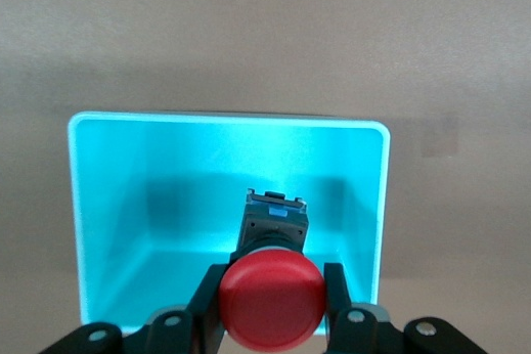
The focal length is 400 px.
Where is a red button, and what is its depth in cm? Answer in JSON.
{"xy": [271, 293], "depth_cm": 13.3}
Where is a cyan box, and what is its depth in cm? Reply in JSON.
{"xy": [162, 182], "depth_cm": 24.9}
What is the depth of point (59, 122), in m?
0.24
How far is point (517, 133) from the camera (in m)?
0.25
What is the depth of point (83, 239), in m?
0.18
